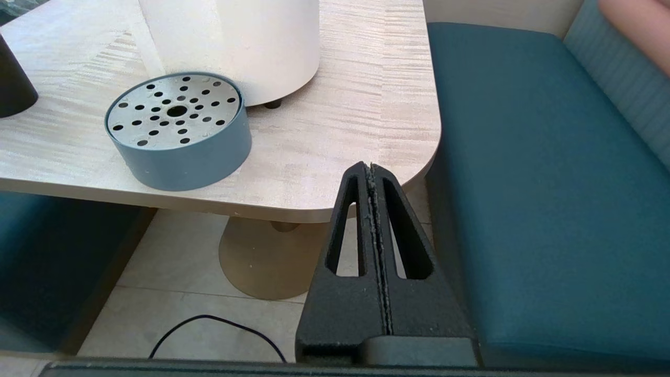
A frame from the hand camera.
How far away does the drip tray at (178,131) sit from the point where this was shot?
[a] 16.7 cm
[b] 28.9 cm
b
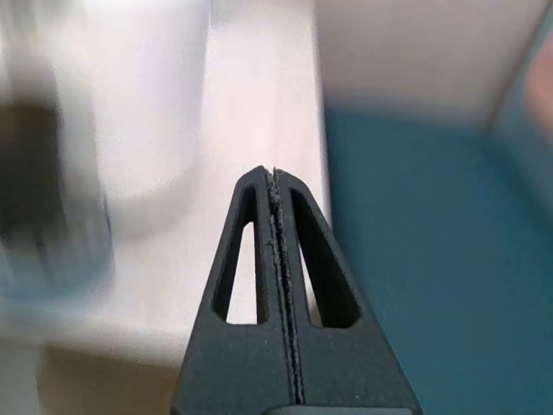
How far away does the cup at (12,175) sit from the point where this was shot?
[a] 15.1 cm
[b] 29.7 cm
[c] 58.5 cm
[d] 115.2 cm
b
